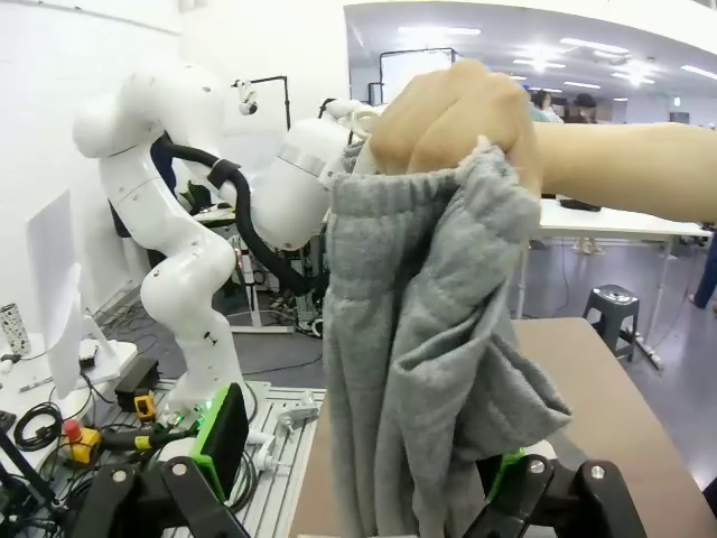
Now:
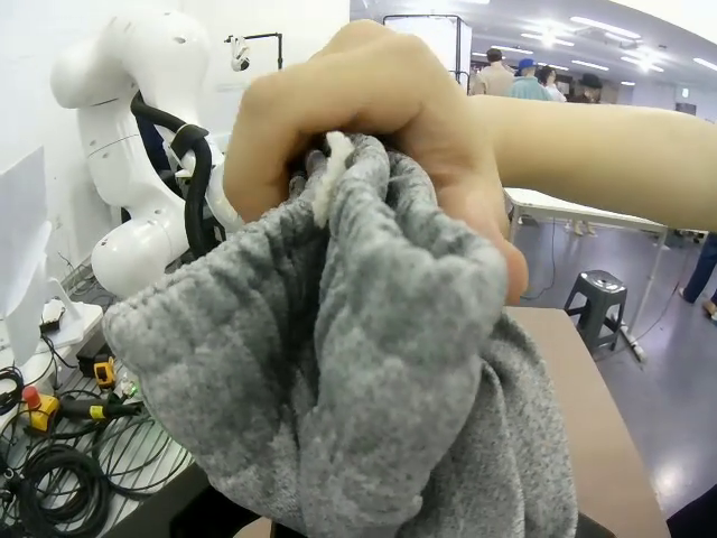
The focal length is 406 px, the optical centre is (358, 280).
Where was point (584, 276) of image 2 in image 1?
[596, 291]
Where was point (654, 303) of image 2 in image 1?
[666, 311]
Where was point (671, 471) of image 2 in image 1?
[701, 467]
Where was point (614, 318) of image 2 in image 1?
[629, 331]
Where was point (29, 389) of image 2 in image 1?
[69, 422]
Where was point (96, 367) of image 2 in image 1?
[137, 400]
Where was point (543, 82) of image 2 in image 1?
[540, 106]
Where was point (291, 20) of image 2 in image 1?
[293, 63]
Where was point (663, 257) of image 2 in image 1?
[671, 266]
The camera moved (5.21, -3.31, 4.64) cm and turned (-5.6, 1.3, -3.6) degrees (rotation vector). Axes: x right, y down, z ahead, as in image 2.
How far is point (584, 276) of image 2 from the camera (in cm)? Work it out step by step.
Same point in image 1: (596, 291)
Lens distortion: too large to triangulate
Estimated depth ≈ 204.1 cm
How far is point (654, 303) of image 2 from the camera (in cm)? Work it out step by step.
Same point in image 1: (666, 311)
Lens distortion: too large to triangulate
Estimated depth ≈ 257.2 cm
